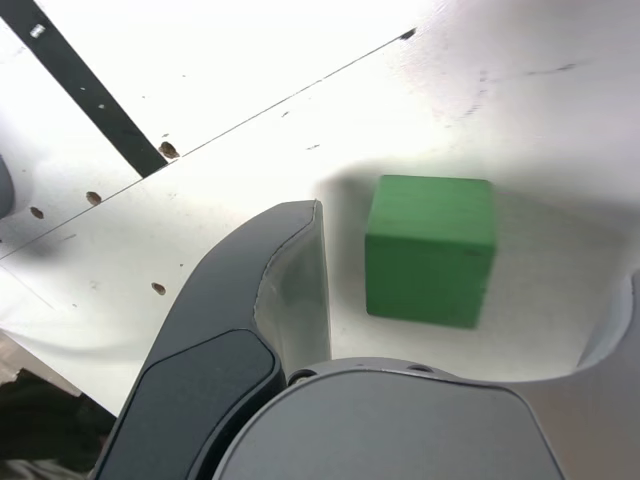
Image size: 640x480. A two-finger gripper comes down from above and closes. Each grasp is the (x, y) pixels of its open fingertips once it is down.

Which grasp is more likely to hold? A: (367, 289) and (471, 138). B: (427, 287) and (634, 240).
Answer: A

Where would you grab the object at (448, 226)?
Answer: [[348, 226], [514, 239]]

